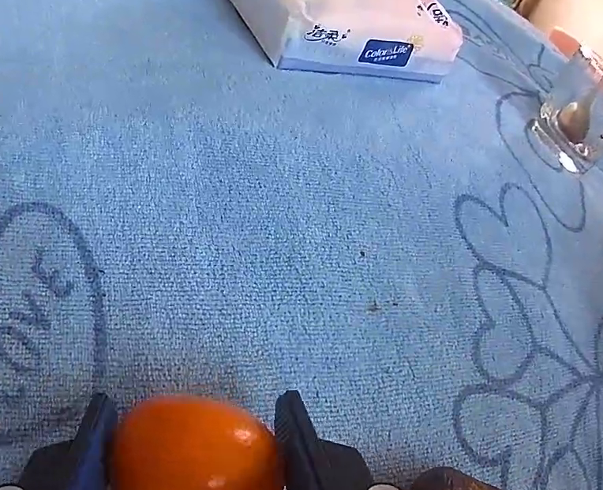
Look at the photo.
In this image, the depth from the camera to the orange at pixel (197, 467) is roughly 91 mm.
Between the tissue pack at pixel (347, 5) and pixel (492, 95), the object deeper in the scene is pixel (492, 95).
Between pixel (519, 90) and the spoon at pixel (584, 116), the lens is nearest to the spoon at pixel (584, 116).
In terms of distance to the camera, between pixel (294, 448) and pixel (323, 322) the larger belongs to pixel (323, 322).
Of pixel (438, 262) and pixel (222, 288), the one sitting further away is pixel (438, 262).
